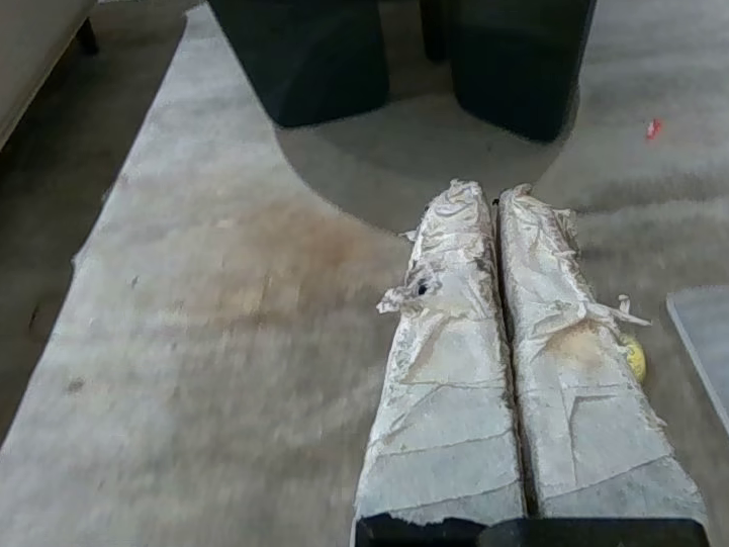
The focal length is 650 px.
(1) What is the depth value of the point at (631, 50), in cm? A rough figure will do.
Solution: 130 centimeters.
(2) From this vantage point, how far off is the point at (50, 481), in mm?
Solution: 851 millimeters.
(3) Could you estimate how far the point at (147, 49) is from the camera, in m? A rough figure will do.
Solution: 1.61 meters.
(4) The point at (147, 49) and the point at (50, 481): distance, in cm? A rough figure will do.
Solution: 111 centimeters.
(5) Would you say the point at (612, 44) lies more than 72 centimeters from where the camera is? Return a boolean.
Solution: True
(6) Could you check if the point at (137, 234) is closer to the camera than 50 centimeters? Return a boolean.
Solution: False
